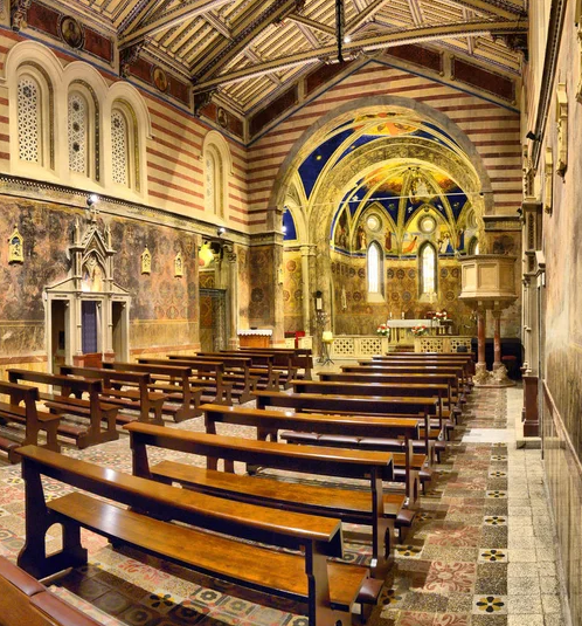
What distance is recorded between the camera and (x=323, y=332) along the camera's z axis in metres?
23.1

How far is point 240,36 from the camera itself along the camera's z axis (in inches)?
608

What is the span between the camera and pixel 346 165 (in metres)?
24.3

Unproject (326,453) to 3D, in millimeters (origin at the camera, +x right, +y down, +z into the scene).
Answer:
(244, 963, 3750)

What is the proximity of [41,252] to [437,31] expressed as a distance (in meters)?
11.1

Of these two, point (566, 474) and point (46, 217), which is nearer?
point (566, 474)

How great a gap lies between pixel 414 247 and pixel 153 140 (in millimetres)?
20351

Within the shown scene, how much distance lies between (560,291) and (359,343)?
18.0 metres

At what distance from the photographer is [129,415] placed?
9301mm

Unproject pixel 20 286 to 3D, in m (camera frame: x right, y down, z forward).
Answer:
(-5.38, -0.53, 10.80)

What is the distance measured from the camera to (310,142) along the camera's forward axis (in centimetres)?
1926

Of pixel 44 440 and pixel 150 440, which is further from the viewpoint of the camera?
pixel 44 440

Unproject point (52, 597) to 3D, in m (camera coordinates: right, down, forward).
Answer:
(-1.02, 1.21, 2.30)

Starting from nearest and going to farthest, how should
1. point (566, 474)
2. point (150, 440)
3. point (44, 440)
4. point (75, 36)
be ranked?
point (566, 474) → point (150, 440) → point (44, 440) → point (75, 36)

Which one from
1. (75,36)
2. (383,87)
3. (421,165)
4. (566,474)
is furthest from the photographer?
(421,165)

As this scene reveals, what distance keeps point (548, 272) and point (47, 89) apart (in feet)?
36.4

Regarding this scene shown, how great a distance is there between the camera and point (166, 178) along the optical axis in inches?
609

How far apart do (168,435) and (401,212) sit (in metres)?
29.4

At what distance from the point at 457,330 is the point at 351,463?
2869 centimetres

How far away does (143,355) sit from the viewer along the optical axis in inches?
553

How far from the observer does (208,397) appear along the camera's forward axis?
1088cm

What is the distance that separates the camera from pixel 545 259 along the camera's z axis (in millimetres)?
6081

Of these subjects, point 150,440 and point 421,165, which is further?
point 421,165
